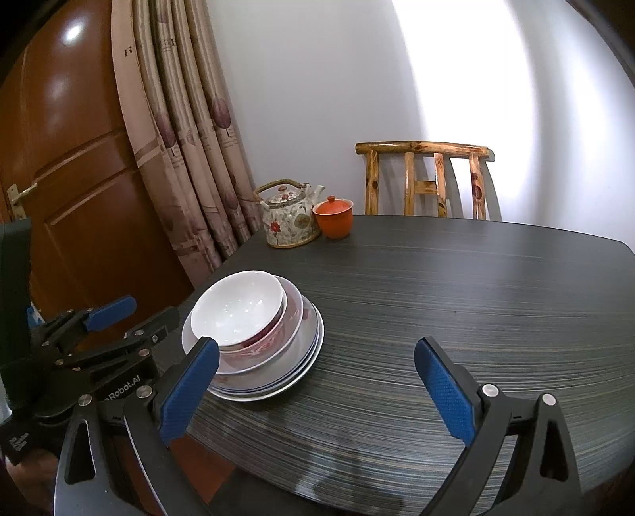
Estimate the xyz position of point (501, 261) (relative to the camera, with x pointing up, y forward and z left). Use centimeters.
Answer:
(1.4, 36.0, -34.4)

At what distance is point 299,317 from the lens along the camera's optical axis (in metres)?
0.247

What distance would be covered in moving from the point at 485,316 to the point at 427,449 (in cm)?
20.3

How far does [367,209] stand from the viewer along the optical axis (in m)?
0.689

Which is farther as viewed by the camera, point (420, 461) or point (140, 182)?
point (140, 182)

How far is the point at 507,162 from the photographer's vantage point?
498 millimetres

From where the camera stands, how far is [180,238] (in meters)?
0.819

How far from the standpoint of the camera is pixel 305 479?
166mm

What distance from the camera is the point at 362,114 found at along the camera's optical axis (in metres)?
0.626

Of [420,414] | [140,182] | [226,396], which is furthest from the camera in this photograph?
[140,182]

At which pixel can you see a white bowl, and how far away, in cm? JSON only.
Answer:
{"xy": [238, 308], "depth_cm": 26.8}

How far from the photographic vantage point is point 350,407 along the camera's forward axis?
227mm

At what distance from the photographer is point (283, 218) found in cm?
50.7

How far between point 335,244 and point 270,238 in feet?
0.481

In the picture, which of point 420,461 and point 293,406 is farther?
point 293,406

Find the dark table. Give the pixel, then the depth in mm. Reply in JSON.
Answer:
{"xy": [457, 302], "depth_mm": 316}

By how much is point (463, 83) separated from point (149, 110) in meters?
0.964

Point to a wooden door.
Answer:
(68, 175)

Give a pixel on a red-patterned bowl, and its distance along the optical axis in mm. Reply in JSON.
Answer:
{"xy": [274, 341], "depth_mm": 228}

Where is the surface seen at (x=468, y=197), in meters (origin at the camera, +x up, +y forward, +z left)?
(0.222, 0.631, -0.473)

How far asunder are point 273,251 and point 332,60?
62.0 cm
